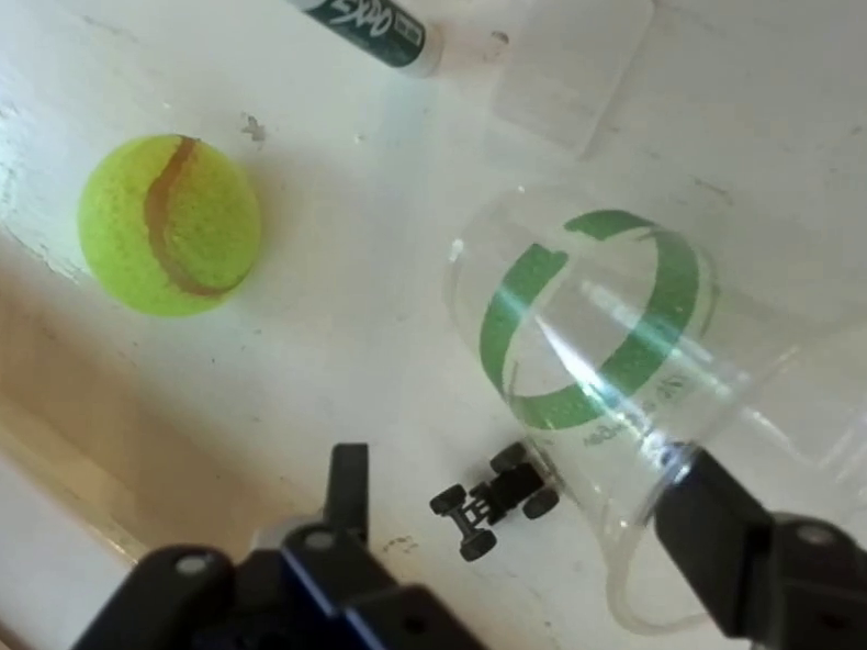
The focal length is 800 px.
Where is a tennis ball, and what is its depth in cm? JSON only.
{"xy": [168, 225], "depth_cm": 25.8}
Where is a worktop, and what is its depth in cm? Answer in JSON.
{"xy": [345, 343], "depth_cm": 30.3}
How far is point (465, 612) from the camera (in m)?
0.301
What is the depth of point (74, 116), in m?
0.335
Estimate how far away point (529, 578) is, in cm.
28.9
